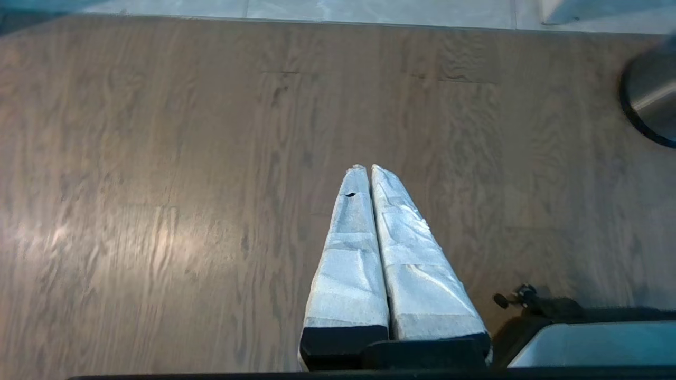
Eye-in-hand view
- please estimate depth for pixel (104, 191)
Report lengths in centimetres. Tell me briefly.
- Measured from the camera, pixel (104, 191) is 71.9 centimetres away.
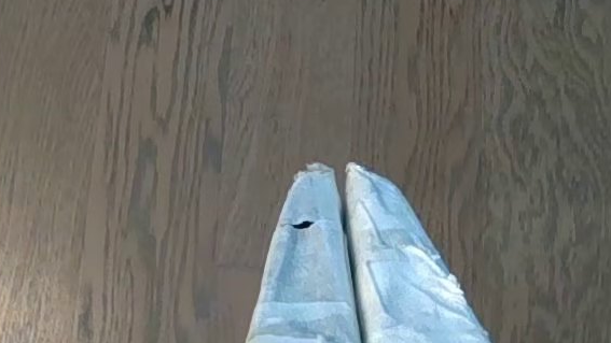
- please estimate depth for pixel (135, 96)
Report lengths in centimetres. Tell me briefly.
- Measured from the camera, pixel (135, 96) is 74.0 centimetres away.
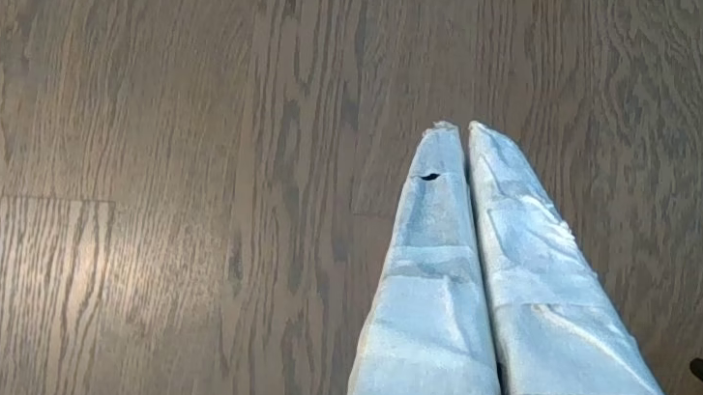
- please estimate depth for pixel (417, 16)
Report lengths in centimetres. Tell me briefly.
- Measured from the camera, pixel (417, 16) is 73.9 centimetres away.
